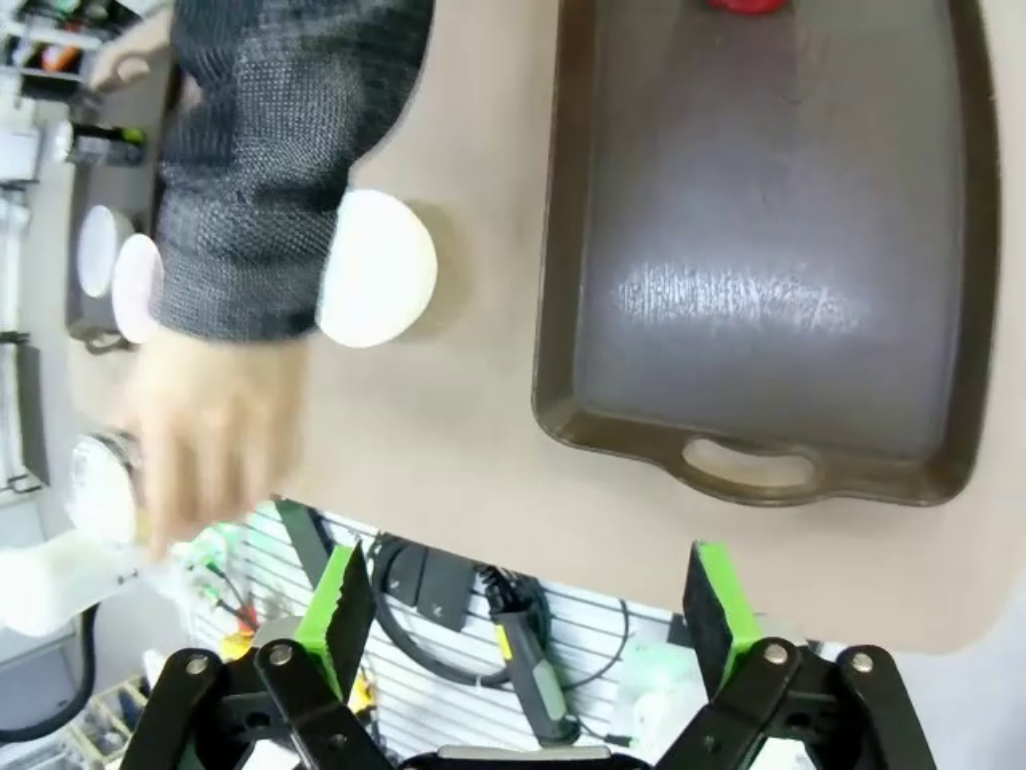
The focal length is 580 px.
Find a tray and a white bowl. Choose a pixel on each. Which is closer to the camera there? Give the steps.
Tray: pixel (771, 271), depth: about 32.7 cm
White bowl: pixel (382, 263), depth: about 39.2 cm
Comparison: 32.7 < 39.2
Closer to the camera: tray
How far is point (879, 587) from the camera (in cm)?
32.5
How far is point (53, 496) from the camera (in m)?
2.877
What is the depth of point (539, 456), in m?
0.415
